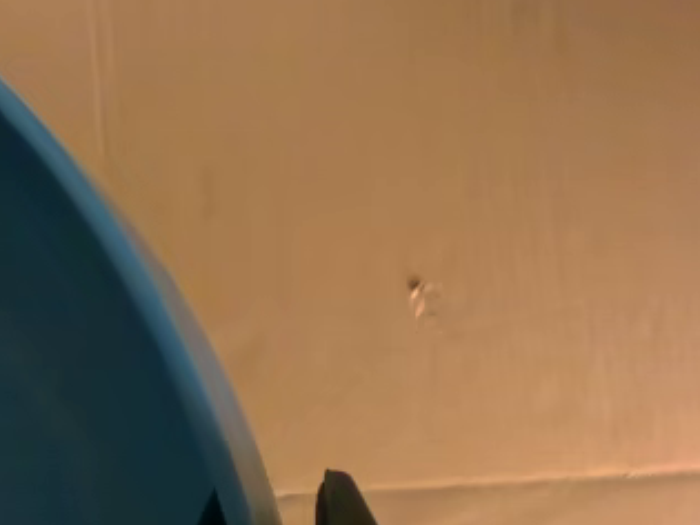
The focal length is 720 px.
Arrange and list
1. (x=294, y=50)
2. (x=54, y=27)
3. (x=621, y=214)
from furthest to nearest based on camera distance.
(x=54, y=27), (x=294, y=50), (x=621, y=214)

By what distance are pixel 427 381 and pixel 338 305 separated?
0.067 m

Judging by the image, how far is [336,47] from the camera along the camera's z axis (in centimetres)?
44.2

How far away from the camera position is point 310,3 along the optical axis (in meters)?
0.447

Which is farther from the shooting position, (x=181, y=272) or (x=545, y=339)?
(x=181, y=272)

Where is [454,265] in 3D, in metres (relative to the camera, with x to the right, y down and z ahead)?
(0.059, 0.002, 0.421)

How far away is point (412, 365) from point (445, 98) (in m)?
0.157

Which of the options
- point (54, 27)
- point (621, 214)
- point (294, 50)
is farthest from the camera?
point (54, 27)

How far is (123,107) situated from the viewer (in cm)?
46.1

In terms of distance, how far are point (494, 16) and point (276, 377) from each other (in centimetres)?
24.7

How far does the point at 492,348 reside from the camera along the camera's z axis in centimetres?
41.4

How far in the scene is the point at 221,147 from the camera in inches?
17.66

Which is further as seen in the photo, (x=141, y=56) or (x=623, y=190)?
(x=141, y=56)

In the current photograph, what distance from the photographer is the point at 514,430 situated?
1.347 feet

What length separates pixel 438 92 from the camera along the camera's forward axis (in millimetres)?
430

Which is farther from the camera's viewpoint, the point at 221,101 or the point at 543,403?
the point at 221,101

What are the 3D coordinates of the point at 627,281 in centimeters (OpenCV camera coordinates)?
(15.0, 1.0, 40.5)

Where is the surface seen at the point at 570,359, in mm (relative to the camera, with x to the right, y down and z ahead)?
(120, 53, 408)

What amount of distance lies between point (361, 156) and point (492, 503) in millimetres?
213

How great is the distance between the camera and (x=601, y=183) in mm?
411

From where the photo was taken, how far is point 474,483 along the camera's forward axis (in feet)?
1.352

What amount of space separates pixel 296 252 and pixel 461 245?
0.097 metres

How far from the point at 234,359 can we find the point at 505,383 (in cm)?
16.0
